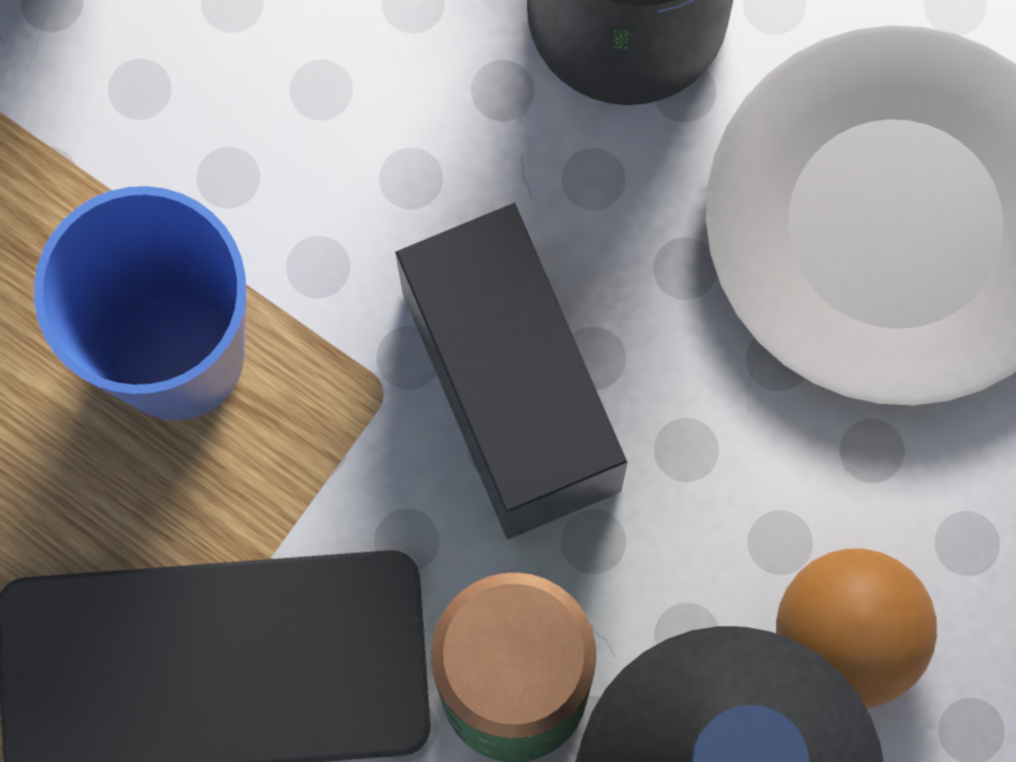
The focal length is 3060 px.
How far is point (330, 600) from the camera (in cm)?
110.5
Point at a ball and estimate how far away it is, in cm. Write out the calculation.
Pixel: (862, 620)
Edges: (804, 568), (925, 669)
Apparent size = √((925 − 804)² + (669 − 568)²) = 158 px
Actual size ≈ 5.5 cm
Depth = focal length × actual size / apparent size = 3060 × 5.5 / 158 = 106.5 cm
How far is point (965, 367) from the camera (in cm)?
111.2
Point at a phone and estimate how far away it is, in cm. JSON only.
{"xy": [216, 662], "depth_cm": 110.1}
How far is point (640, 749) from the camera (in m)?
0.842
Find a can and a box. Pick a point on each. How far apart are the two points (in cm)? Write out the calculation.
Can: pixel (513, 666), depth ≈ 97.5 cm
Box: pixel (511, 370), depth ≈ 105.7 cm
Difference across the image ≈ 9.5 cm
Depth difference = 105.7 − 97.5 = 8.2 cm
Distance = √(difference across the image² + depth difference²) = √(9.5² + 8.2²) = 12.5 cm
